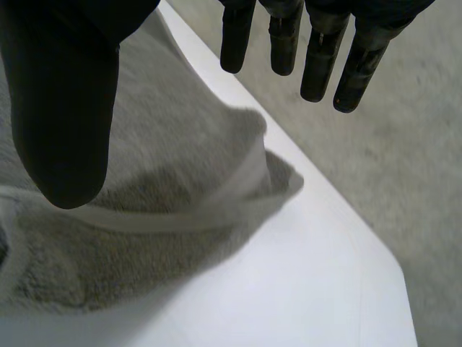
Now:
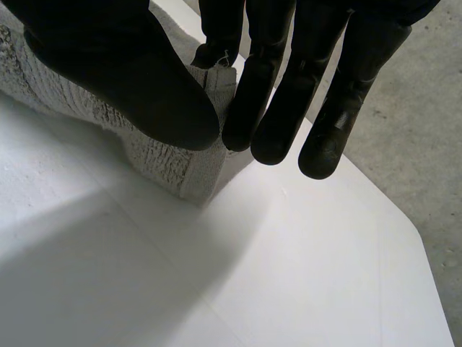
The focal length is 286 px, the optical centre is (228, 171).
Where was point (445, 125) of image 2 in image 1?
[430, 170]
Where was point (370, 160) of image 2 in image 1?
[360, 196]
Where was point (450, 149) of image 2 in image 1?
[434, 192]
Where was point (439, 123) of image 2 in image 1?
[425, 168]
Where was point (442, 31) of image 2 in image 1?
[432, 85]
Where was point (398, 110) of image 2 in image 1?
[389, 153]
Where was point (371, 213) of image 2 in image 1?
[357, 252]
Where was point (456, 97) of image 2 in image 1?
[442, 145]
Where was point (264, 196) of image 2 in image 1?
[259, 242]
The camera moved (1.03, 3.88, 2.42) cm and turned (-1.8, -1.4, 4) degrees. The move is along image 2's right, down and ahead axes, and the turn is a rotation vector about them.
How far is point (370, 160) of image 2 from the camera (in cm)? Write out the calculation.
In image 1: (360, 196)
Lens distortion: small
Without the rotation = (360, 196) rotated by (1.8, 1.4, -4) degrees = (369, 178)
Disparity in y = 178 - 160 = 18 px
Pixels from centre = 178 - 171 = 7 px
Depth = (focal length · move down - pixels from centre · move ahead) / disparity = (286 · 3.88 - 7 · 2.42) / 18 = (1109.68 - 16.94) / 18 = 1092.74 / 18 = 60.7 cm
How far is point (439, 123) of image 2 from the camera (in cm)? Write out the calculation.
In image 1: (425, 168)
Lens distortion: small
Without the rotation = (425, 168) rotated by (1.8, 1.4, -4) degrees = (435, 145)
Disparity in y = 145 - 123 = 22 px
Pixels from centre = 145 - 171 = -26 px
Depth = (focal length · move down - pixels from centre · move ahead) / disparity = (286 · 3.88 - (-26) · 2.42) / 22 = (1109.68 - (-62.92)) / 22 = 1172.6 / 22 = 53.3 cm
